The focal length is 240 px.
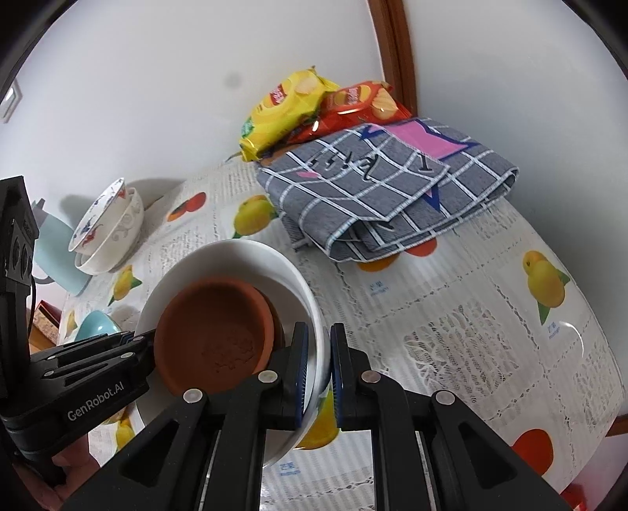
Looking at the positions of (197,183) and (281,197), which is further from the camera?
(197,183)

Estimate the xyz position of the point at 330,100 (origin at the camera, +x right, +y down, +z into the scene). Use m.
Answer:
(0.019, -0.271, 0.325)

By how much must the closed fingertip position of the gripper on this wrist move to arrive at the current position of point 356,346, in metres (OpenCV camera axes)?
(0.029, 0.025, 0.054)

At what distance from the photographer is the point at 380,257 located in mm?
198

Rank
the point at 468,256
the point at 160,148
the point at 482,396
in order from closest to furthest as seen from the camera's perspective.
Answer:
the point at 482,396, the point at 468,256, the point at 160,148

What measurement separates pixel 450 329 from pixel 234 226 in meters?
0.268

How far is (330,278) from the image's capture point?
21.8 centimetres

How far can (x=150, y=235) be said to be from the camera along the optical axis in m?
0.350

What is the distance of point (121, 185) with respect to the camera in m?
0.300

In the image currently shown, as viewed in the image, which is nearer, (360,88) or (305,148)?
(305,148)

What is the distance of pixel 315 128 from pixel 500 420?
421 millimetres

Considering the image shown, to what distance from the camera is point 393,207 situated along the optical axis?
20.5 cm

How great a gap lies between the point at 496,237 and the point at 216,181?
1.398 feet

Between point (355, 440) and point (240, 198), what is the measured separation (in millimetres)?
325

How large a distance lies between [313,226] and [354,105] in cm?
24.9

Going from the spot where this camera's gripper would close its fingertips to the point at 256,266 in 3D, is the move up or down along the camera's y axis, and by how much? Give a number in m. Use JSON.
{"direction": "up", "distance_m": 0.037}

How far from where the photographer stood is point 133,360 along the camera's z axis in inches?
3.53

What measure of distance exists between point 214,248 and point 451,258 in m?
0.195

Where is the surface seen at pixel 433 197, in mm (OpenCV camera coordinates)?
(117, -71, 219)

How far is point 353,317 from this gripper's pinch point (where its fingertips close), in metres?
0.073

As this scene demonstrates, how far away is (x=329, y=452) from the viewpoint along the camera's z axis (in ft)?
0.460

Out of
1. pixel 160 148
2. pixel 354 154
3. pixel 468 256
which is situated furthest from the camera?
pixel 160 148

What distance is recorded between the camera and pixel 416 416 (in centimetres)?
6.3

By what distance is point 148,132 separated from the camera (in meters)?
0.331

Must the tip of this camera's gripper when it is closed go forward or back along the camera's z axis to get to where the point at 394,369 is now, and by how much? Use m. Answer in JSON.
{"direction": "forward", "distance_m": 0.036}

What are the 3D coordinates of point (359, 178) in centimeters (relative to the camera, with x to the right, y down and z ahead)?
(4.4, -9.6, 24.5)
